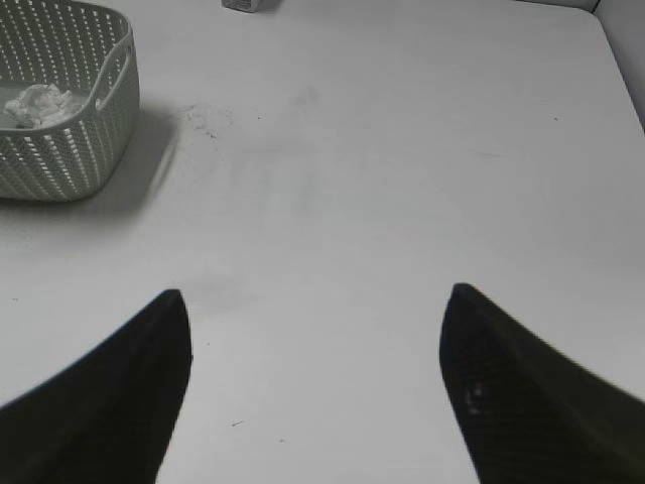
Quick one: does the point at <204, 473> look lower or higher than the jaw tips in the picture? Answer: Lower.
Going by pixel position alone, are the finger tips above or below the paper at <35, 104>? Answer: Below.
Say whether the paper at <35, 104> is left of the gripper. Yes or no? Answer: Yes.
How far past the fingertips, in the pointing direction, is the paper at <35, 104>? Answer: Approx. 0.325 meters.
